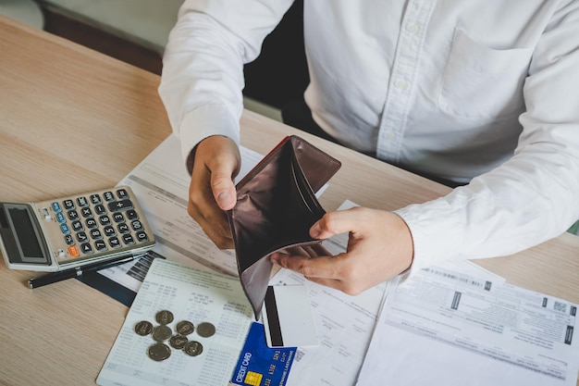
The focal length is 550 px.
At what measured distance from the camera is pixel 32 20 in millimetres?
1927

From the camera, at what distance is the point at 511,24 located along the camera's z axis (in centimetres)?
86

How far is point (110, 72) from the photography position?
1.02 meters

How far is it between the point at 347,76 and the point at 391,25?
5.3 inches

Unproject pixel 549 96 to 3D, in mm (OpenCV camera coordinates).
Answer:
(389, -144, 822)

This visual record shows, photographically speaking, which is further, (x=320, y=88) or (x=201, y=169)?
(x=320, y=88)

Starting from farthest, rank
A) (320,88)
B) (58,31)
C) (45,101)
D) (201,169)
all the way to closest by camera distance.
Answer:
(58,31) → (320,88) → (45,101) → (201,169)

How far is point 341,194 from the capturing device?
2.79ft

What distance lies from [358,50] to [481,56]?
21cm

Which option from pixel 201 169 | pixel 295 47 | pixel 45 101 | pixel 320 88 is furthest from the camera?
pixel 295 47

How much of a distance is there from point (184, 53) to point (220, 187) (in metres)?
0.37

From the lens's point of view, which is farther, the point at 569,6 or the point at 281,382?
the point at 569,6

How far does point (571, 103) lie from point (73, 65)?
85 centimetres

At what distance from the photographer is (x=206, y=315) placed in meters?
0.70

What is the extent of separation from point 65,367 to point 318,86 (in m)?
0.72

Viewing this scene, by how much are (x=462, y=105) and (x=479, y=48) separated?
113 millimetres

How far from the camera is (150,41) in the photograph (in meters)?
1.76

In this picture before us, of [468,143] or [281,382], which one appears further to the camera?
[468,143]

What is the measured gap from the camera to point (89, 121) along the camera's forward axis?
0.93 metres

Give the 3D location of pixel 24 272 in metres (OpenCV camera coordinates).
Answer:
(-0.34, 0.10, 0.71)

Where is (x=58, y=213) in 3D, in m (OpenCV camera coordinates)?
(-0.32, 0.03, 0.76)

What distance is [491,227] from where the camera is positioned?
0.76 meters

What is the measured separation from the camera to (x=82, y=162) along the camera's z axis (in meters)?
0.86
